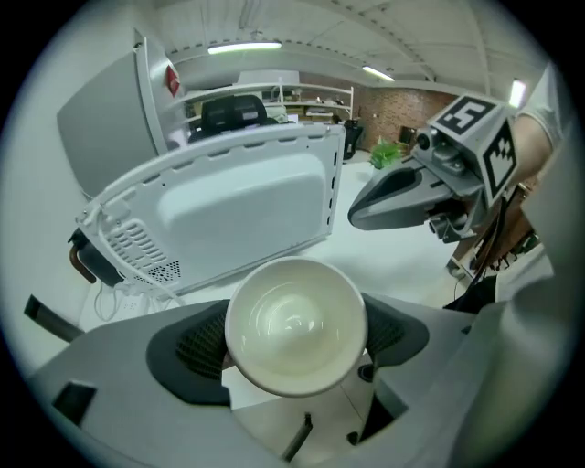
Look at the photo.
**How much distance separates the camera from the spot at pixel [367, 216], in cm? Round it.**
12

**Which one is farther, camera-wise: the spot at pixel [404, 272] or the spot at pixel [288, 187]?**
spot at pixel [404, 272]

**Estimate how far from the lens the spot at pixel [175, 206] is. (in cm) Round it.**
14

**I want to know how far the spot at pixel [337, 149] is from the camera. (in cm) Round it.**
21

